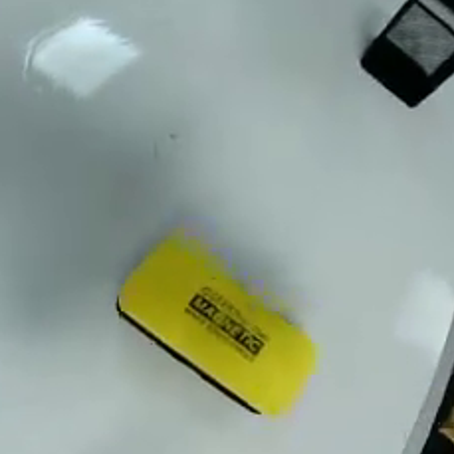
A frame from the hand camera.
what depth is the yellow magnetic eraser at
Approx. 21.6 centimeters
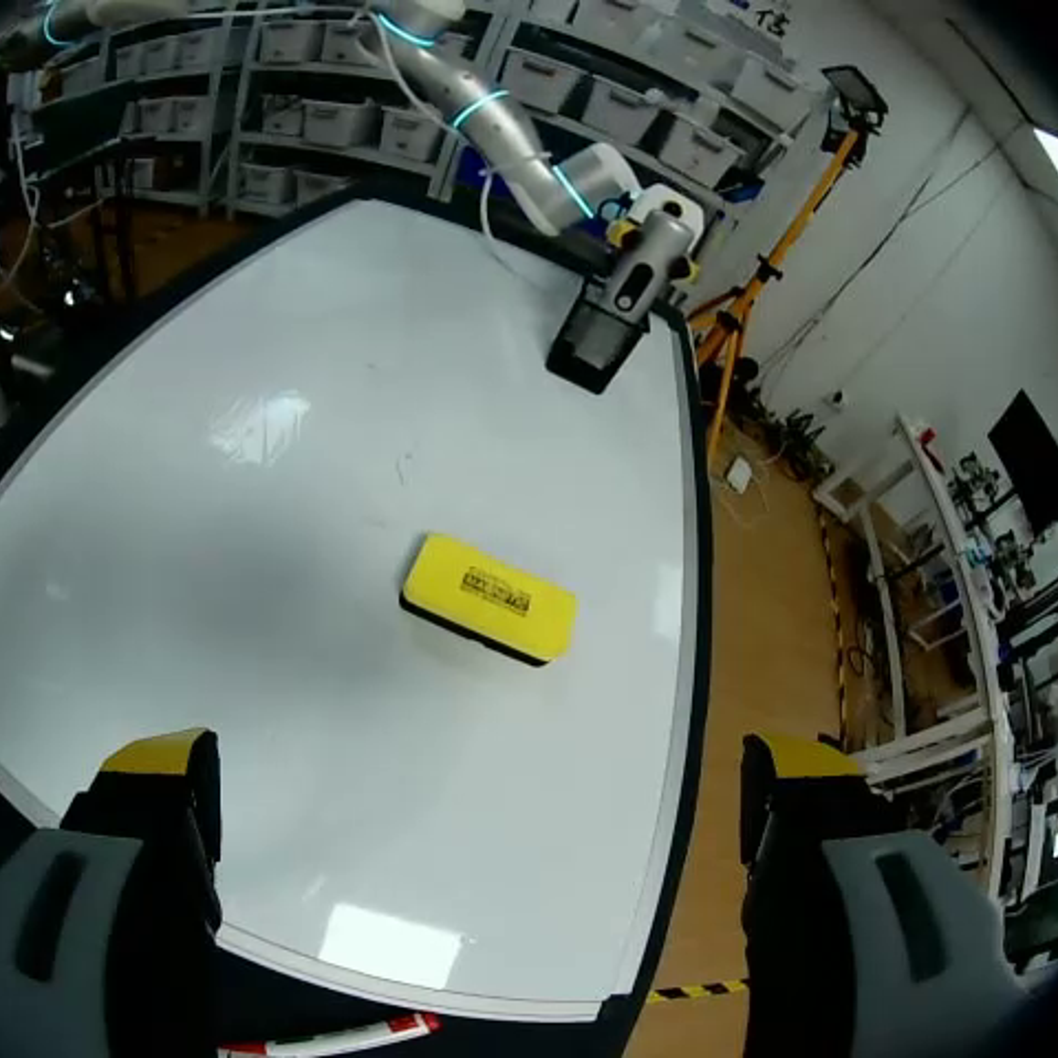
what depth is the yellow magnetic eraser at
Approx. 28.9 centimeters
